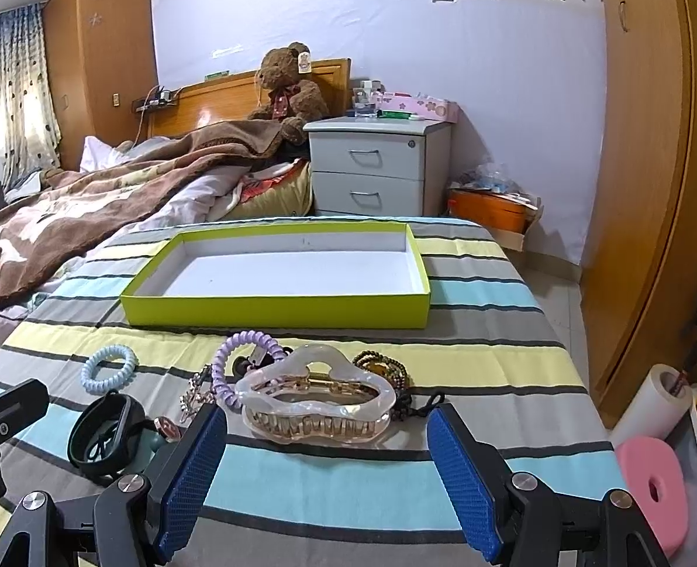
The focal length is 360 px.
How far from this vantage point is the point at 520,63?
1093 mm

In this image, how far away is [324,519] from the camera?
6.06 inches

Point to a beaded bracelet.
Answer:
(383, 368)

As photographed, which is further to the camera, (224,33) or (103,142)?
(103,142)

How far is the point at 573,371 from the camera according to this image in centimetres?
23.8

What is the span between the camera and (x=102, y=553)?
4.1 centimetres

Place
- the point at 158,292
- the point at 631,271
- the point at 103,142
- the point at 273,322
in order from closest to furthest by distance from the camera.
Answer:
the point at 273,322, the point at 158,292, the point at 631,271, the point at 103,142

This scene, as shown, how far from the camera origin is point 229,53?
1.628m

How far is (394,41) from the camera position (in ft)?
4.174

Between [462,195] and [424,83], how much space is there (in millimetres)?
521

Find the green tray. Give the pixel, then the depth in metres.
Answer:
(275,312), 0.285 metres

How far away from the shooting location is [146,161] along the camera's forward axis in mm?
1276

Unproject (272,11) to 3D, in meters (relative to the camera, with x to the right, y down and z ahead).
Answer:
(-0.347, -1.395, 1.413)

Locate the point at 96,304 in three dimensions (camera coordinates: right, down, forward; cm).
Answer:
(-28.4, 1.7, 33.6)

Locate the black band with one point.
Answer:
[105,441]

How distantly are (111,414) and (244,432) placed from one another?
101mm

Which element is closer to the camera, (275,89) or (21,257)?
(21,257)

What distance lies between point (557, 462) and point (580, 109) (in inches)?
55.47

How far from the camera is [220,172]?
988mm

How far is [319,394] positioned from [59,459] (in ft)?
0.631
